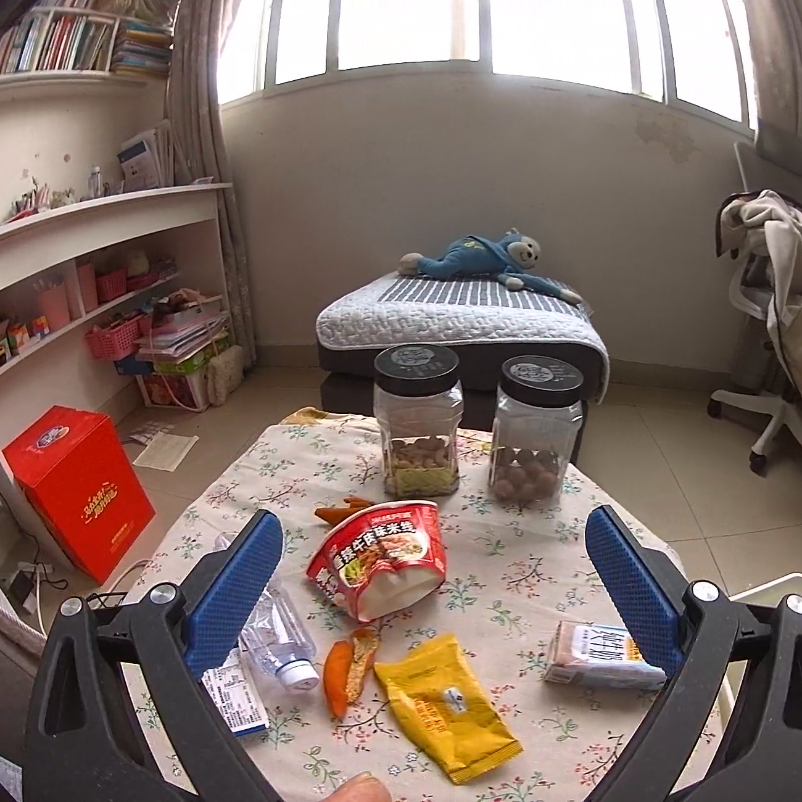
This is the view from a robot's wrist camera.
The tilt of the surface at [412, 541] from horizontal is 16°.
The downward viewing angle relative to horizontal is 31°.
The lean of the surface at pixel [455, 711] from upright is 69°.
